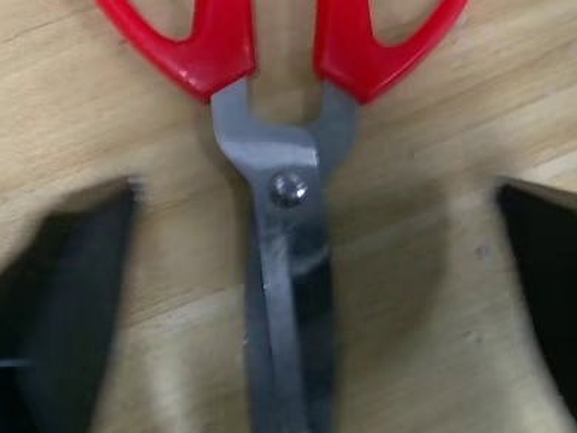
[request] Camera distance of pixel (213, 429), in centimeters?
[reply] Pixel (213, 429) sits about 10.9 centimeters away.
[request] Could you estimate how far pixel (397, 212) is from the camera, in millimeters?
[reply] It's 118 millimeters away.
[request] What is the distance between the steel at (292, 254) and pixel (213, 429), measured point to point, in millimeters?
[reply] Just about 35 millimeters.
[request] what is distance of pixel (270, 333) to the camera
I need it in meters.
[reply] Looks like 0.107 meters.
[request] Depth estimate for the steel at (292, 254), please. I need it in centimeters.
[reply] The camera is 10.7 centimeters from the steel at (292, 254).
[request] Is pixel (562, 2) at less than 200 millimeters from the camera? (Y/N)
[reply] Y
